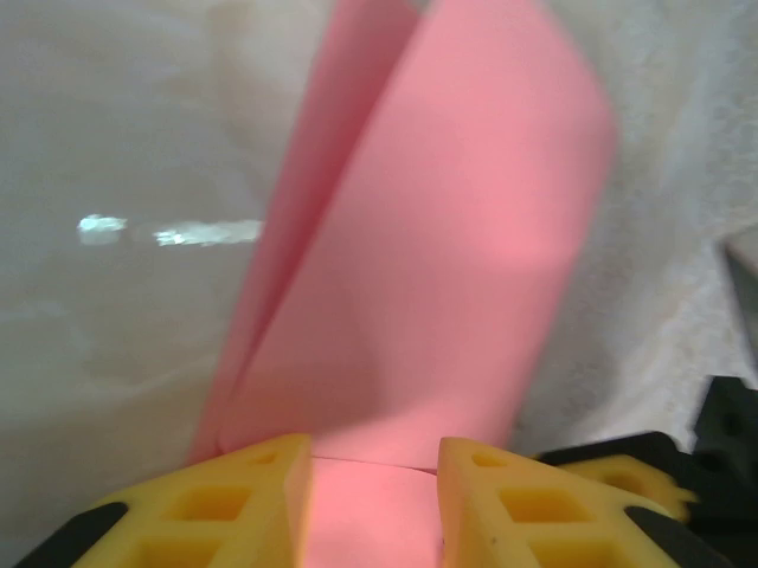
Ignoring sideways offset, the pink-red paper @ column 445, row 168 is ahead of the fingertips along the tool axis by 4 cm.
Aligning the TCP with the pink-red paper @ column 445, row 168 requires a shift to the right.
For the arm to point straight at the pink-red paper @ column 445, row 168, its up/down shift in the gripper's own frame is 5 cm up.
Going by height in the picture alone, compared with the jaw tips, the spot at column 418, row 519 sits lower.
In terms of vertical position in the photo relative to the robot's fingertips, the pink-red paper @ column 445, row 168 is further up.
